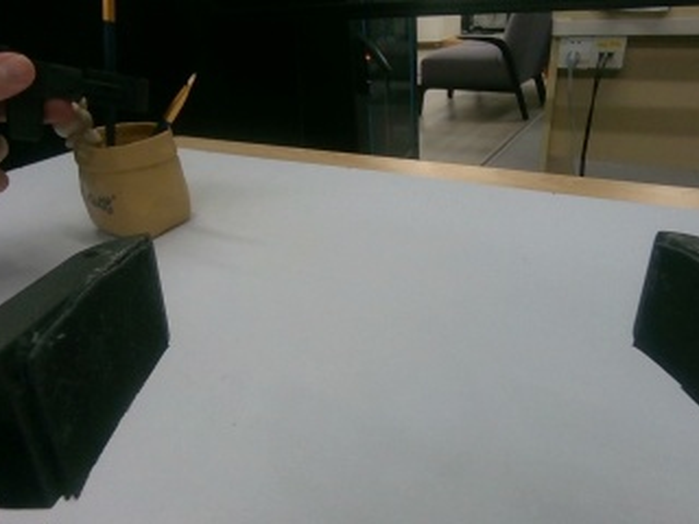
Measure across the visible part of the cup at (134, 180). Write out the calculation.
Physical span ≈ 8.0 cm
Edges: (81, 195), (180, 169)
Apparent span = √((180 - 81)² + (195 - 169)²) = 102 px
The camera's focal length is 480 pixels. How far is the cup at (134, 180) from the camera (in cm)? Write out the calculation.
Depth = focal length × physical span / apparent span = 480 × 8.0 / 102 = 37.6 cm
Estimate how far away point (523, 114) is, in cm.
330.6
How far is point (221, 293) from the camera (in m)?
0.30
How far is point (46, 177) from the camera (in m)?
0.54
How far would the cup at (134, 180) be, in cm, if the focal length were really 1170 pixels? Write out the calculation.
Depth = focal length × physical span / apparent span = 1170 × 8.0 / 102 = 91.8 cm
